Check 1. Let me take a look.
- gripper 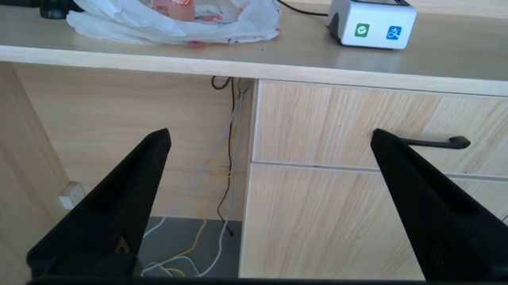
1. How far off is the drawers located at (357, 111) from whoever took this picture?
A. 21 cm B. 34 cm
B.
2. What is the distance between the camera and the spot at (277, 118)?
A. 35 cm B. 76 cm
A.
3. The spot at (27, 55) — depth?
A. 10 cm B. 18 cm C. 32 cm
C.
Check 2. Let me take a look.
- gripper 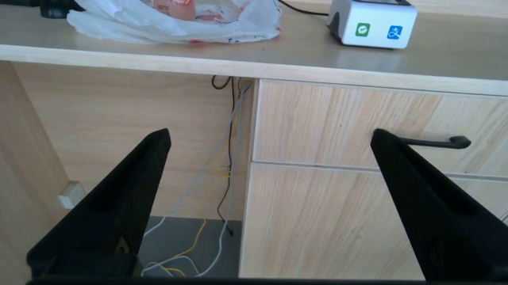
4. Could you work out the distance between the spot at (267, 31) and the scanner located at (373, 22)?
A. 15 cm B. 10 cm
A.
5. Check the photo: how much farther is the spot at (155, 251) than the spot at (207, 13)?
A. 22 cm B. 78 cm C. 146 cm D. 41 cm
B.
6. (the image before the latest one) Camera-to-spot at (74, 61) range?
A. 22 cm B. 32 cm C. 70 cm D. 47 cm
B.
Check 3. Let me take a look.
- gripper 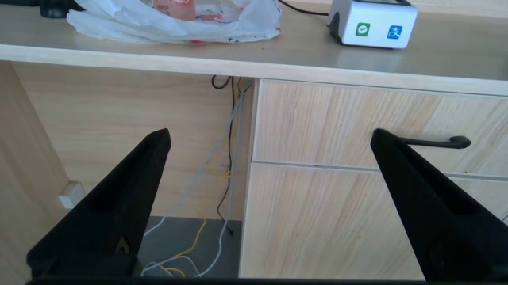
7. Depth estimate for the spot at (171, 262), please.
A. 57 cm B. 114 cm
B.
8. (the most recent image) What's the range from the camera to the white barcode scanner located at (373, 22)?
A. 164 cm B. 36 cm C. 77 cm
B.
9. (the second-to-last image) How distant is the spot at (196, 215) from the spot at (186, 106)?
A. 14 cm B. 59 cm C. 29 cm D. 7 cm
B.
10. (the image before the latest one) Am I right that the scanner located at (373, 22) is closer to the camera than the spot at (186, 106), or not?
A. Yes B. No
A.
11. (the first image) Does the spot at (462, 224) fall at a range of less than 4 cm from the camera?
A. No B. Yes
A.
